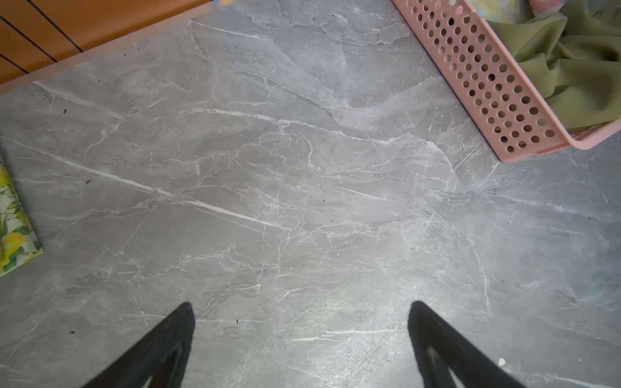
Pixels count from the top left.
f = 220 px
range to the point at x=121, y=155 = 270 millimetres.
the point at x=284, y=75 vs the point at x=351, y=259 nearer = The point at x=351, y=259.
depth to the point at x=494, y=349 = 261 millimetres.
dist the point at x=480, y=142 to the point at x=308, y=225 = 280 millimetres.
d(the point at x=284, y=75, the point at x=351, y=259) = 254 millimetres.
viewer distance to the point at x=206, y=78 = 301 millimetres.
